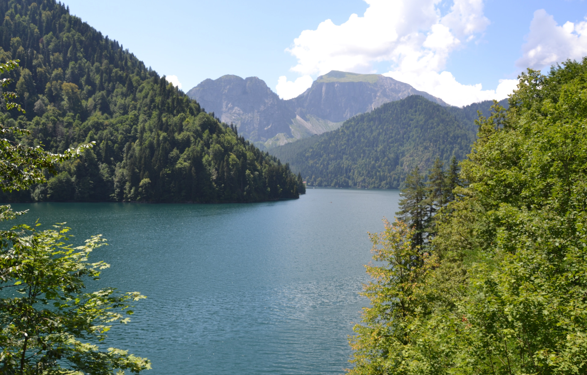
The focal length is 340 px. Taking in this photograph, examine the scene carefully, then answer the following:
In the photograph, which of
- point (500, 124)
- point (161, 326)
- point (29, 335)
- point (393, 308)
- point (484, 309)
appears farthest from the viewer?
point (500, 124)

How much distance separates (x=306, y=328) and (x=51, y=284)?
29766 mm

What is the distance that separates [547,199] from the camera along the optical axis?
24.2m

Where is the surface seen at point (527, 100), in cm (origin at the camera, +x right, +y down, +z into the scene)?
(2792, -1041, 4009)

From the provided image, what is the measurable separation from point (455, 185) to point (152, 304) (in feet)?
149

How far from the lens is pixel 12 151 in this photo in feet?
31.7

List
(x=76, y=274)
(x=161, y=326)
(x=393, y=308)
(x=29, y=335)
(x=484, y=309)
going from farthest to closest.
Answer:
(x=161, y=326) > (x=393, y=308) > (x=484, y=309) > (x=76, y=274) > (x=29, y=335)

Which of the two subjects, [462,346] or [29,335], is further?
[462,346]

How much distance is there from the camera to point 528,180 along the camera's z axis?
26266 millimetres

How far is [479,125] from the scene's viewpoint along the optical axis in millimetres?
45594

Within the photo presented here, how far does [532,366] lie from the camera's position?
1473cm

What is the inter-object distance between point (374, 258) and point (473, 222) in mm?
20977

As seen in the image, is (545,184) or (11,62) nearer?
(11,62)

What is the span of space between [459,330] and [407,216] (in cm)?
3886

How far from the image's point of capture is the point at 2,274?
866 cm

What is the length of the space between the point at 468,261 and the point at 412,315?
480 inches

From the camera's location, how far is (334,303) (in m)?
43.3

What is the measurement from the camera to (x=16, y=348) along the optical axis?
10398 millimetres

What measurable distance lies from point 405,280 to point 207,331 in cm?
2186

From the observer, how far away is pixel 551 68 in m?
41.3

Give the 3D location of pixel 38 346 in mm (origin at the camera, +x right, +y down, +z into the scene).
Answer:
(-7458, 4659, 9836)

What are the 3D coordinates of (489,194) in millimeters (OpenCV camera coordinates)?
(18749, 674, 32188)

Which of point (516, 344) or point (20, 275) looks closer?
point (20, 275)
